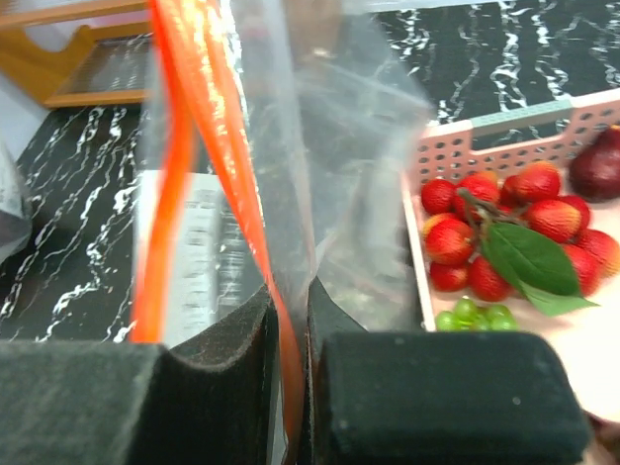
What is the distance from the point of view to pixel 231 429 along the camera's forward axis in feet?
0.197

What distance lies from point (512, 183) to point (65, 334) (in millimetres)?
497

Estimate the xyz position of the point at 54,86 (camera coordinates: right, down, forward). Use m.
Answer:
(-0.436, -0.249, 0.659)

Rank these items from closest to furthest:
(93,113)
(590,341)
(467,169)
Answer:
(590,341) < (467,169) < (93,113)

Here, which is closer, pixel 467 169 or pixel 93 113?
pixel 467 169

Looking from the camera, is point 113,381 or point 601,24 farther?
point 601,24

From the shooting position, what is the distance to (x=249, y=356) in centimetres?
7.3

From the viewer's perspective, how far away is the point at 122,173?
548 mm

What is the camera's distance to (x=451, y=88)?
18.02 inches

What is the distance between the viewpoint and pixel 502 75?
1.465 feet

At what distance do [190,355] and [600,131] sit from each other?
388 mm

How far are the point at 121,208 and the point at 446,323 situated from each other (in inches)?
16.83

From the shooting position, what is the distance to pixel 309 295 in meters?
0.113

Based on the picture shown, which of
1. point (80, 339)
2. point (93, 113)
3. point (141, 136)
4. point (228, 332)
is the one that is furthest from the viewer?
point (93, 113)

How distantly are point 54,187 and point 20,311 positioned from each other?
19.1 centimetres

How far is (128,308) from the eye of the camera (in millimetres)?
441

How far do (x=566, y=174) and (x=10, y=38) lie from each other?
77.0 cm

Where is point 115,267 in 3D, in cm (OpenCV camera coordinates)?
(-23.7, 4.3, 47.1)

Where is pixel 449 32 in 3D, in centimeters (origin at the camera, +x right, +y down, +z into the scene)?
(18.1, -26.0, 50.2)

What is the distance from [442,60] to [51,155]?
59.7cm

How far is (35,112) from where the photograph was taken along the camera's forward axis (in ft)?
2.177

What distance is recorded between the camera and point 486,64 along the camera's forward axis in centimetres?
46.1

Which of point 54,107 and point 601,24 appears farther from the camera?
point 54,107
